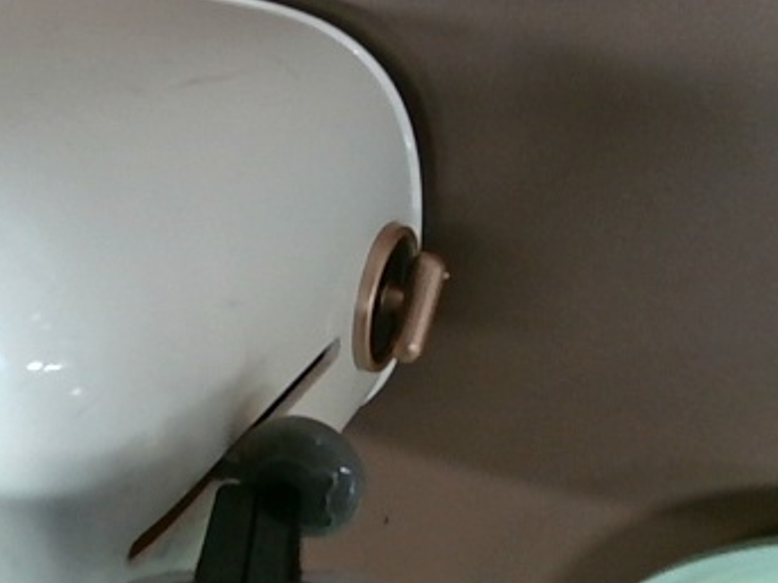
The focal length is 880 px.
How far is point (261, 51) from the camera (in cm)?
21.3
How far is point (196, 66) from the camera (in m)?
0.193
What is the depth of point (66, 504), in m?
0.133
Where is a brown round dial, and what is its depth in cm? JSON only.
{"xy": [398, 302], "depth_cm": 22.4}
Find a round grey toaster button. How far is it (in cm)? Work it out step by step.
Pixel: (307, 472)
Edges: (249, 434), (354, 506)
Size in the image = sqrt((354 - 249)^2 + (506 - 434)^2) = 127 px
Actual size ≈ 2.2 cm
Distance from the camera = focal length * actual size / size in the image = 880 * 2.2 / 127 = 15.2 cm
